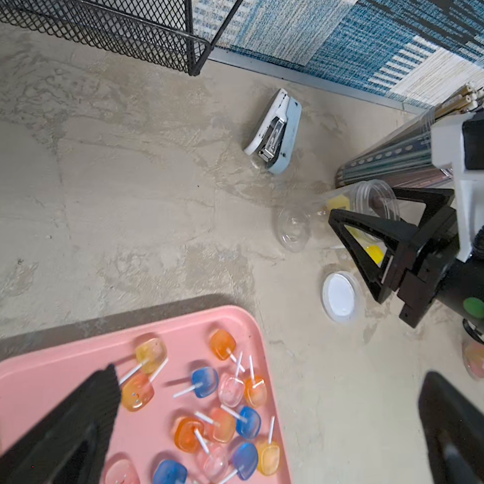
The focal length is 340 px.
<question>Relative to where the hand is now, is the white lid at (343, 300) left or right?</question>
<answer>Right.</answer>
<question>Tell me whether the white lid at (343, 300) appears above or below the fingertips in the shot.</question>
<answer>Above.</answer>
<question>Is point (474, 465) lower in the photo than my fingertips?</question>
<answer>Yes.</answer>
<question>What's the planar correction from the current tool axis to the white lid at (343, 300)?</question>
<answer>Right 0.084 meters; down 0.183 meters.</answer>
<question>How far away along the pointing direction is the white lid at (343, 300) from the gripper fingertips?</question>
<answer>About 0.232 meters.</answer>
